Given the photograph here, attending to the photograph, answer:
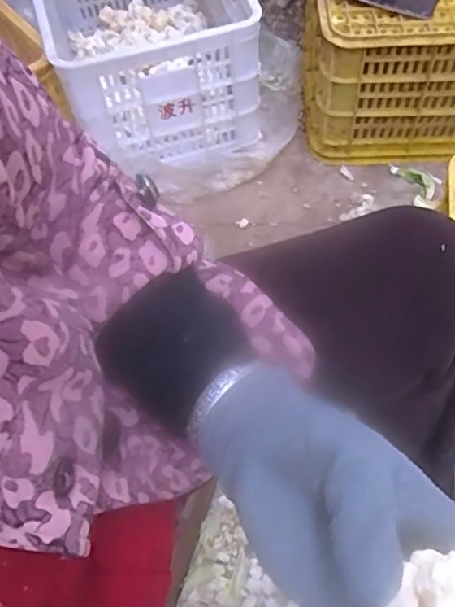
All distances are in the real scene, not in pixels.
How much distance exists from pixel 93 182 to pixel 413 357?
0.941 ft

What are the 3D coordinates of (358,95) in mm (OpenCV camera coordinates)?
(234, -370, 1007)

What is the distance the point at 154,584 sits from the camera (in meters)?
0.41

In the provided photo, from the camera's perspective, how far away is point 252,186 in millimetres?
1147

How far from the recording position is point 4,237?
10.46 inches

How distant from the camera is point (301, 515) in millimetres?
285

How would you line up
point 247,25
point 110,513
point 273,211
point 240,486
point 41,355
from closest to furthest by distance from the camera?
point 41,355 → point 240,486 → point 110,513 → point 247,25 → point 273,211

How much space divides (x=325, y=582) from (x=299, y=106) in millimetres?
1077

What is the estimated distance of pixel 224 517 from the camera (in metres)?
0.88

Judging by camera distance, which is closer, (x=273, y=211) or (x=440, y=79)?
(x=440, y=79)

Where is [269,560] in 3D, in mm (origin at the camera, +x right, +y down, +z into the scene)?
(21, 123, 290)

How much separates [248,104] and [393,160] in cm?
31.4

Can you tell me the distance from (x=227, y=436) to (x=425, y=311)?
220 mm

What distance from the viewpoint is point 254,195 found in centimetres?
114.0

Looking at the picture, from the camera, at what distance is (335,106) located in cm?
102.9

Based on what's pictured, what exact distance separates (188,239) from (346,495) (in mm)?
200

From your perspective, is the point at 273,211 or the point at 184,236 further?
the point at 273,211

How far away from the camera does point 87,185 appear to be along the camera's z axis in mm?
383

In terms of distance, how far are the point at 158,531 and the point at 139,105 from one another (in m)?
0.82

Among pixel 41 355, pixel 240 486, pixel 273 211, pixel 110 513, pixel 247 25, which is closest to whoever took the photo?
pixel 41 355

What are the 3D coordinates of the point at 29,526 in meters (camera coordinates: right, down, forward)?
(-0.081, 0.091, 0.255)

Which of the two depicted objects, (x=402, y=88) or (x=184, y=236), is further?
(x=402, y=88)

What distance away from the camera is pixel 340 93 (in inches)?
39.65
